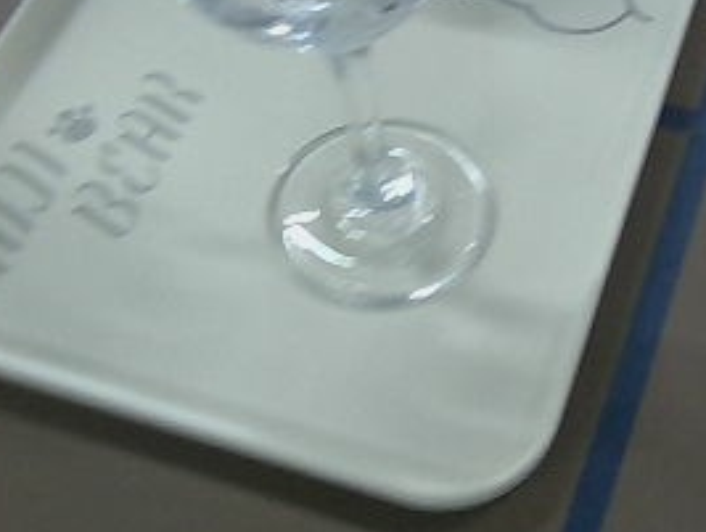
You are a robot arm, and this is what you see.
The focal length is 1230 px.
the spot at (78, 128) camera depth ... 42 cm.
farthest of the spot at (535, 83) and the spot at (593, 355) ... The spot at (535, 83).
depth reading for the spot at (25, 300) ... 39 cm.
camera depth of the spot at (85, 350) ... 37 cm.
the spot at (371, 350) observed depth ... 36 cm.
